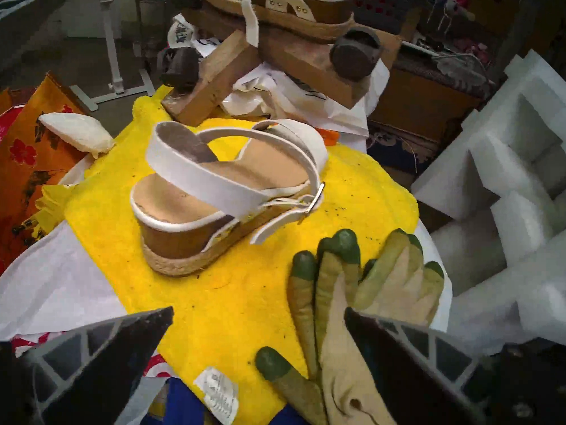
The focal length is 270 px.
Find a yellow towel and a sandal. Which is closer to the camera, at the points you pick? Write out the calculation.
Yellow towel: pixel (231, 307), depth ≈ 22.3 cm
Sandal: pixel (196, 231), depth ≈ 17.2 cm
Compare the depths: 17.2 < 22.3
Closer to the camera: sandal
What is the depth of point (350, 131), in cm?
43.1
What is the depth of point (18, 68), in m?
2.012
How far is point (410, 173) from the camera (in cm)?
180.7
